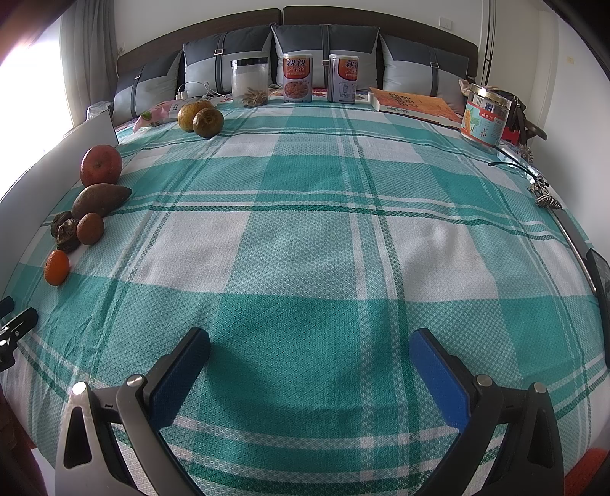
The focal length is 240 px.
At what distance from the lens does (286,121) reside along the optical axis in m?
0.324

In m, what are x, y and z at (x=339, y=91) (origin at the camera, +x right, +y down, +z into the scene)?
(0.067, -0.369, 0.406)

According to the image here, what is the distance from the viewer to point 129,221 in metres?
0.169

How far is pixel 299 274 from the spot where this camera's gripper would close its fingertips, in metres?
0.030

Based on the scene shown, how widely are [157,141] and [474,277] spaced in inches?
19.02

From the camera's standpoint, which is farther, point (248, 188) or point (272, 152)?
point (272, 152)

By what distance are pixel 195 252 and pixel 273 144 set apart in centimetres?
18.1

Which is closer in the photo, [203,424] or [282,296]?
[203,424]

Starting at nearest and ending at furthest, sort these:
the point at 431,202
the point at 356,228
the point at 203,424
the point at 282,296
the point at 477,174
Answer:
the point at 203,424 → the point at 282,296 → the point at 356,228 → the point at 431,202 → the point at 477,174

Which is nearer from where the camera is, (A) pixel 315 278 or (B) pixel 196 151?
(A) pixel 315 278

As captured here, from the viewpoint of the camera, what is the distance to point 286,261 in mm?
141

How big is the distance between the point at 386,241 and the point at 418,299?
0.155 feet

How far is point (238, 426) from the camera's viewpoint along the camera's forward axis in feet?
0.265

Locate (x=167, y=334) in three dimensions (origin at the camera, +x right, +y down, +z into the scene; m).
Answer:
(-0.077, 0.039, 0.107)

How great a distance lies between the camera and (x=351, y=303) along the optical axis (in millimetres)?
122

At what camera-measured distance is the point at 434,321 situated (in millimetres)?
113

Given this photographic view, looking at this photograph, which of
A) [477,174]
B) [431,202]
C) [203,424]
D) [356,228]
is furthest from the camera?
[477,174]

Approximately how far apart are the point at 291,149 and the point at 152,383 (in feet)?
0.844

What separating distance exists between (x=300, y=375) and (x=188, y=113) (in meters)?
0.413

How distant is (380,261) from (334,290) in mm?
36

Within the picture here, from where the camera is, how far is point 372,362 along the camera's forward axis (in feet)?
0.330

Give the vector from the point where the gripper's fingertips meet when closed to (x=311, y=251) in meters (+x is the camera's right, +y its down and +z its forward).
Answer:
(0.001, -0.043, 0.017)

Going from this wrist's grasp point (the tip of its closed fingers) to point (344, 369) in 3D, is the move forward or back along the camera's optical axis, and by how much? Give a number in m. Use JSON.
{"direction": "back", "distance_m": 0.030}

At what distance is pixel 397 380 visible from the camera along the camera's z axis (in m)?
0.094

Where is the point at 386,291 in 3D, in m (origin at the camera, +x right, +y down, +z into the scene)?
(0.043, 0.016, 0.126)

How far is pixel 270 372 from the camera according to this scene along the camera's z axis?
9.8 centimetres

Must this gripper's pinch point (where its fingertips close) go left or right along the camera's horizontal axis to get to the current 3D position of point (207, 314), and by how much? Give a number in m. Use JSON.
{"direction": "left", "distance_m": 0.056}
